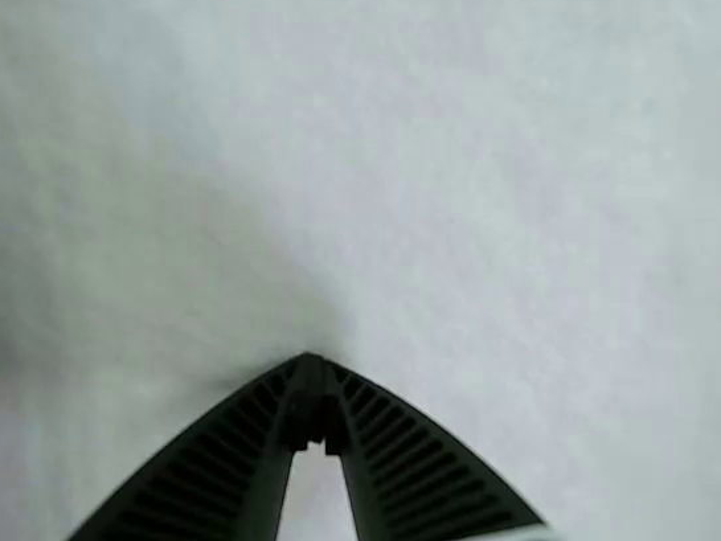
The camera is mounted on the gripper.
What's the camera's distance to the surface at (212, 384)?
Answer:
about 0.121 meters
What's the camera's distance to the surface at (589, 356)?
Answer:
about 0.121 meters
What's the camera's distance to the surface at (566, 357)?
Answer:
about 0.121 meters
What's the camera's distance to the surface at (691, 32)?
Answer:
about 0.103 meters
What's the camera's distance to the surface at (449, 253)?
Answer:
about 0.114 meters
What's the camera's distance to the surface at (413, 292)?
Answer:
about 0.116 meters
